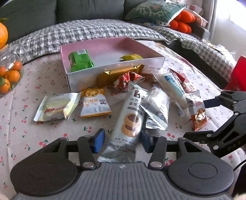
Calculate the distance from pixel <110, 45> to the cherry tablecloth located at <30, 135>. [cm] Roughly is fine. Around 37 cm
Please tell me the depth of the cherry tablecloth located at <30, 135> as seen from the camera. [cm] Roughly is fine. Around 14 cm
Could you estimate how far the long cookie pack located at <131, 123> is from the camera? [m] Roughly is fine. Around 0.14 m
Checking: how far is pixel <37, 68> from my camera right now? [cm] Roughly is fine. Around 28 cm
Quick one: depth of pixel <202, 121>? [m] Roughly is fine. Around 0.18 m
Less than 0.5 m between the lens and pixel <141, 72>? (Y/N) Y
